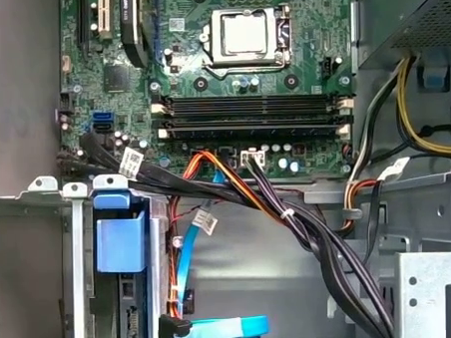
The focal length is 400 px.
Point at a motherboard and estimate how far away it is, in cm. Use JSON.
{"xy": [232, 68], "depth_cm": 32.8}
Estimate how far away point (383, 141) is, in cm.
32.8
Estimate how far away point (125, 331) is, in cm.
20.0
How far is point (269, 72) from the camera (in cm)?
32.6
